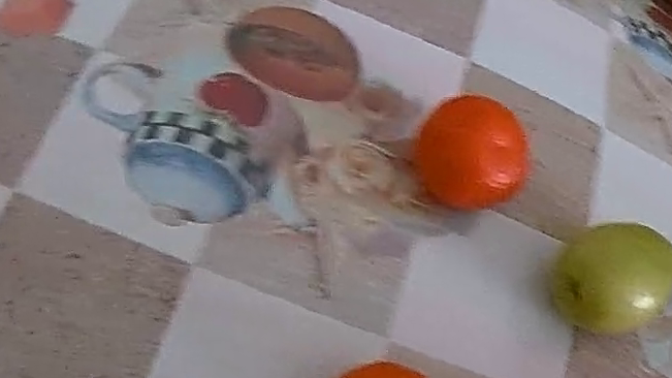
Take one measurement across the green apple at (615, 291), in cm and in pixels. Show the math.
Physical span ≈ 3.7 cm
Endpoints: (615, 224), (615, 333)
Span in the image = 333 − 224 = 109 px
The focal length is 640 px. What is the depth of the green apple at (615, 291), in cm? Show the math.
Distance = focal length × physical span ÷ span in the image = 640 × 3.7 ÷ 109 = 21.7 cm
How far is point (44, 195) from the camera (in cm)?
18.8
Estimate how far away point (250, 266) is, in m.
0.201
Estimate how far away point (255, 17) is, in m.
0.234
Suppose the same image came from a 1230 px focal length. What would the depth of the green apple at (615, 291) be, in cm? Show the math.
Distance = focal length × physical span ÷ span in the image = 1230 × 3.7 ÷ 109 = 41.8 cm
